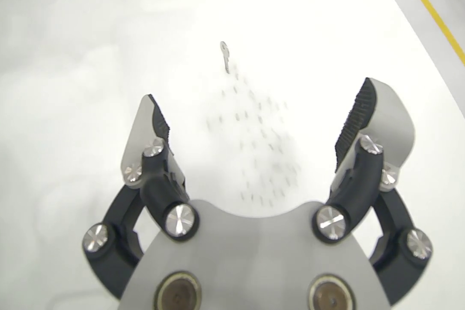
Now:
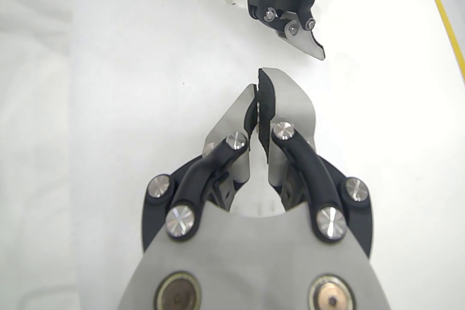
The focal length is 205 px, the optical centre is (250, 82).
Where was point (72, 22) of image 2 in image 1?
[45, 25]
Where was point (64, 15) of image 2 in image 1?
[38, 21]
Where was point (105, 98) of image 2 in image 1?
[83, 75]
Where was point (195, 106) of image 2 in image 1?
[158, 66]
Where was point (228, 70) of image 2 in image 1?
[180, 34]
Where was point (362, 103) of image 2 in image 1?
[304, 37]
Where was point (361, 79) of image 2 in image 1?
[299, 19]
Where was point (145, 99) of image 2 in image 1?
[115, 68]
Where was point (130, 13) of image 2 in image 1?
[91, 8]
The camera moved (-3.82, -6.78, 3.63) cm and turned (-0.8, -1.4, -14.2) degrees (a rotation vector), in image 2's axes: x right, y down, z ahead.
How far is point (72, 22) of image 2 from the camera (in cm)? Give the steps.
Same point in image 1: (45, 25)
Lens distortion: too large to triangulate
Depth by eye ~ 18.3 cm
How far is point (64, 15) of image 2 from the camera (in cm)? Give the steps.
Same point in image 1: (38, 21)
Lens distortion: too large to triangulate
Depth by eye ~ 18.4 cm
